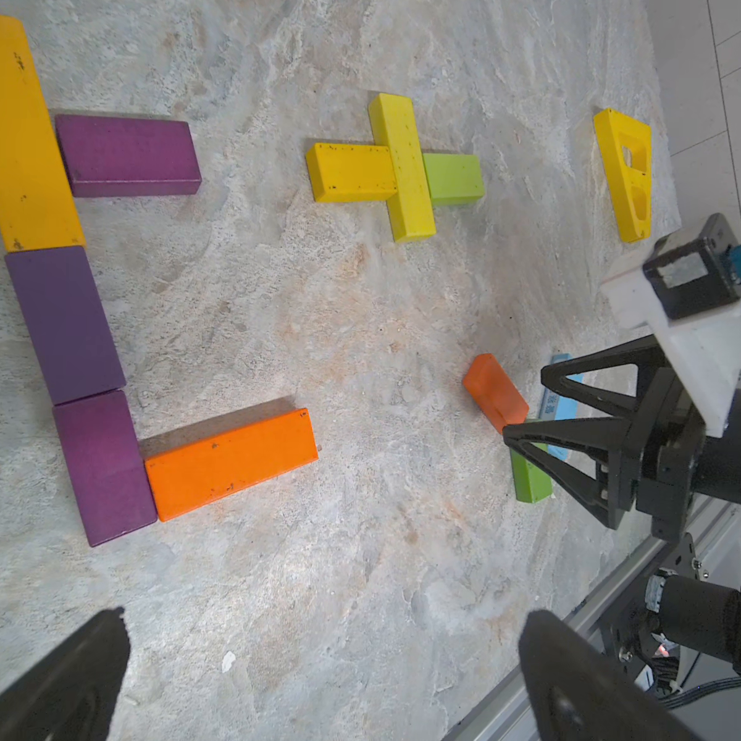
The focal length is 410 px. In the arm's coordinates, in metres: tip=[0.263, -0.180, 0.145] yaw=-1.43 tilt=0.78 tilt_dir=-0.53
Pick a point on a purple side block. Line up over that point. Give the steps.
Purple side block: pixel (122, 155)
Where the gripper would land: (188, 524)
Gap right in the picture ≈ -0.039 m
Gap up in the picture ≈ 0.159 m
Picture right, in the arm's axes = (cos(yaw), sin(yaw)) = (cos(-1.43), sin(-1.43)) = (0.140, -0.990)
Picture up, in the arm's axes = (-sin(yaw), cos(yaw)) = (0.990, 0.140)
Move = gap right × picture right + gap up × picture up = -0.039 × (0.140, -0.990) + 0.159 × (0.990, 0.140) = (0.152, 0.061) m
Goal = tip + move = (0.263, -0.180) + (0.152, 0.061) = (0.415, -0.119) m
Distance to move = √(0.152² + 0.061²) = 0.164 m
Lined up to begin with (within 0.02 m)? 0.164 ≥ 0.02, so no
